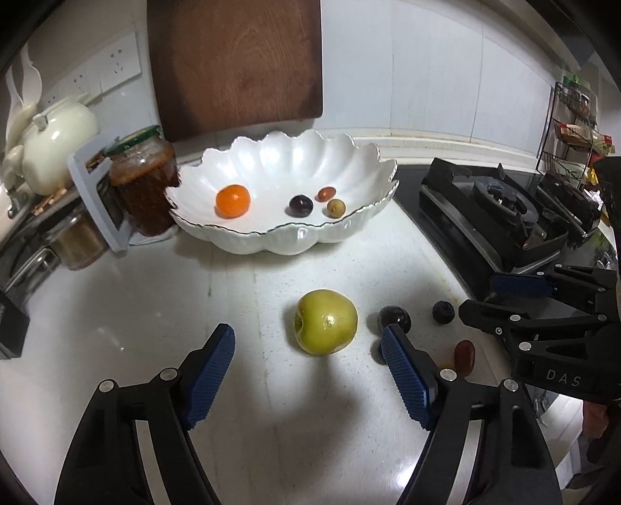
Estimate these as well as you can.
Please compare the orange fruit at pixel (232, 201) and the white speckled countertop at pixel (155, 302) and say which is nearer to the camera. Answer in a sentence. Out of the orange fruit at pixel (232, 201) and the white speckled countertop at pixel (155, 302), closest to the camera is the white speckled countertop.
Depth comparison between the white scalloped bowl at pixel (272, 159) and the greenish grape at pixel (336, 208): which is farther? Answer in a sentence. Comparing the greenish grape at pixel (336, 208) and the white scalloped bowl at pixel (272, 159), the more distant object is the white scalloped bowl.
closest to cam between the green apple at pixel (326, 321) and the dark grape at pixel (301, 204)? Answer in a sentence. Comparing the green apple at pixel (326, 321) with the dark grape at pixel (301, 204), the nearer to the camera is the green apple.
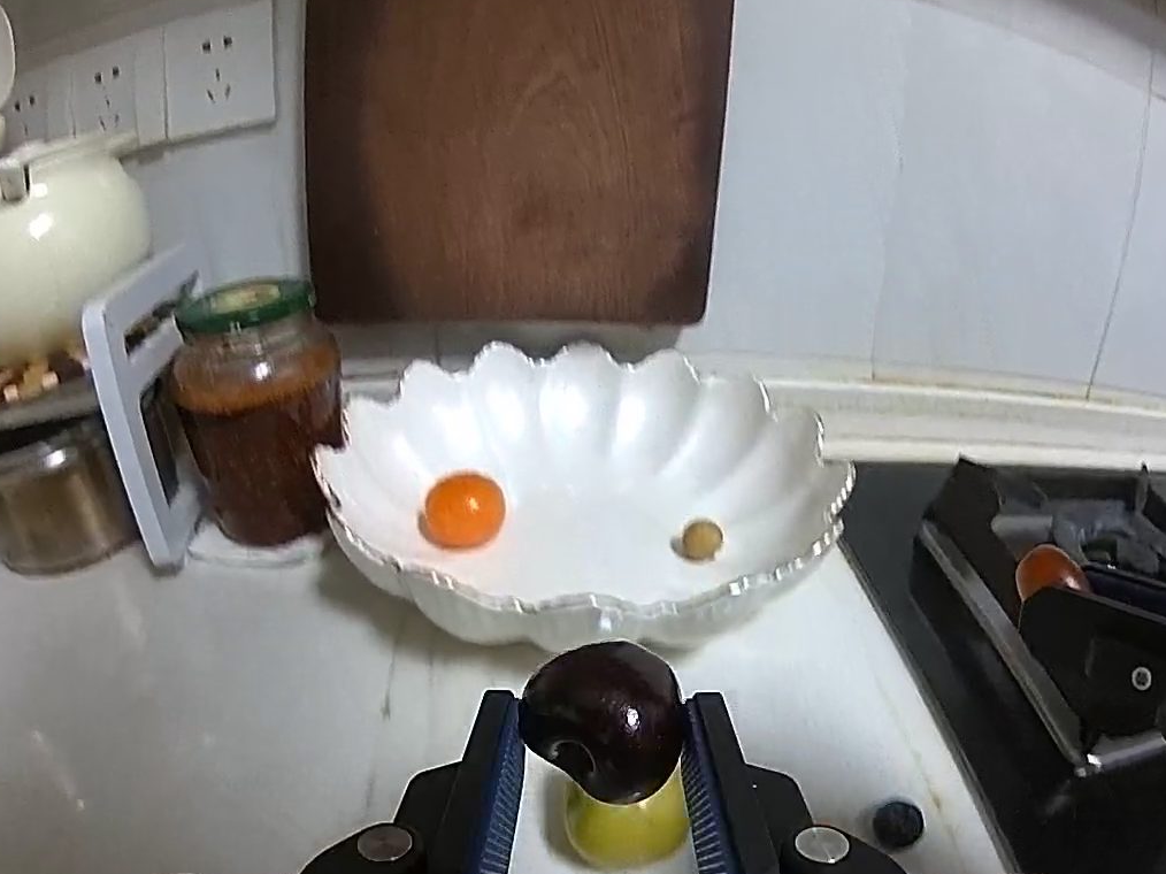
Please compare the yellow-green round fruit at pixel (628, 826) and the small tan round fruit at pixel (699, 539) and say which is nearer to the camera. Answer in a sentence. Out of the yellow-green round fruit at pixel (628, 826) and the small tan round fruit at pixel (699, 539), closest to the camera is the yellow-green round fruit.
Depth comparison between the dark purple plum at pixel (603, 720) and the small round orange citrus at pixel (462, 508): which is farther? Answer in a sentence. Comparing the small round orange citrus at pixel (462, 508) and the dark purple plum at pixel (603, 720), the more distant object is the small round orange citrus.
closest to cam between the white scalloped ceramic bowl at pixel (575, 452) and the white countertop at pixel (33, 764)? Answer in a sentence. Comparing the white scalloped ceramic bowl at pixel (575, 452) with the white countertop at pixel (33, 764), the nearer to the camera is the white countertop.
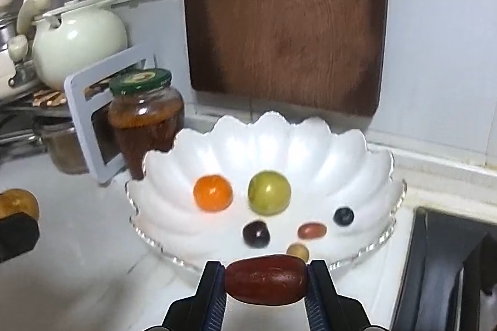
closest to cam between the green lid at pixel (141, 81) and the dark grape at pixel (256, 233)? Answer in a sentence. Comparing the green lid at pixel (141, 81) with the dark grape at pixel (256, 233), the nearer to the camera is the dark grape.
